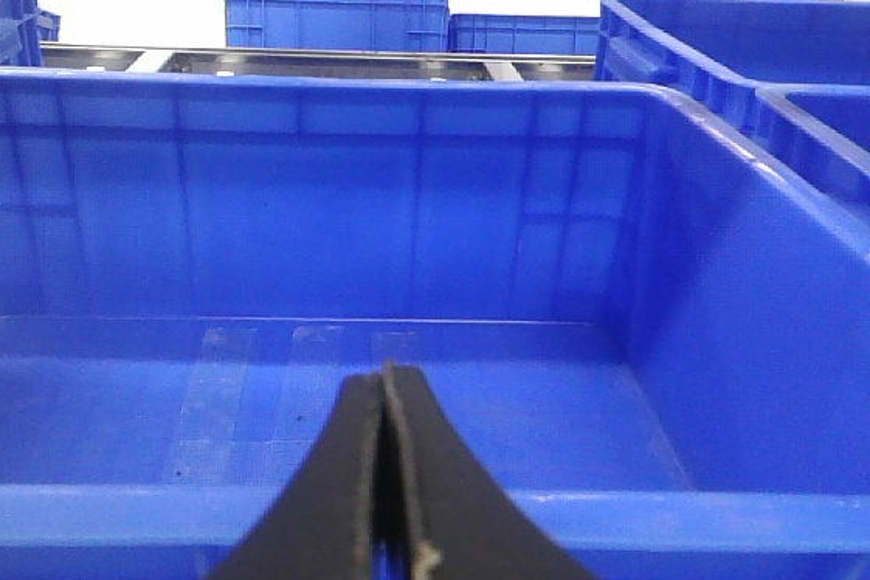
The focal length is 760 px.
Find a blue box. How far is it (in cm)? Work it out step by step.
Pixel: (269, 16)
Edge pixels: (227, 14), (447, 21)
Apparent size = √((447 − 227)² + (21 − 14)²) = 220 px
True size ≈ 32.7 cm
Depth = focal length × true size / apparent size = 760 × 32.7 / 220 = 113.0 cm
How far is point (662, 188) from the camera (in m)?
0.402
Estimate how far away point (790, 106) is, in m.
0.395
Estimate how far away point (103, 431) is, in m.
0.375
